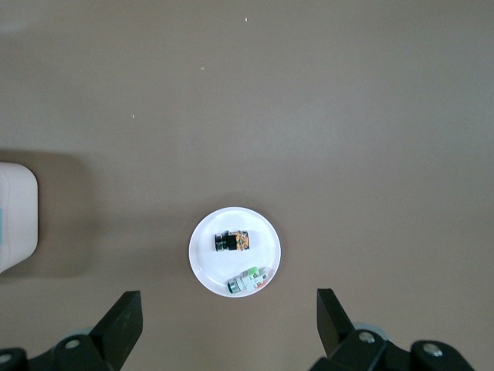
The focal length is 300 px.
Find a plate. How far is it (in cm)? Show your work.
Pixel: (214, 267)
Edges: (189, 252), (280, 252)
Apparent span = 280 - 189 = 91 px
Actual span ≈ 18.5 cm
Depth = focal length * actual span / apparent span = 300 * 18.5 / 91 = 61.0 cm
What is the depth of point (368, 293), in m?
0.63
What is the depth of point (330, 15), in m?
0.59
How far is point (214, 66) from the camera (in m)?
0.59
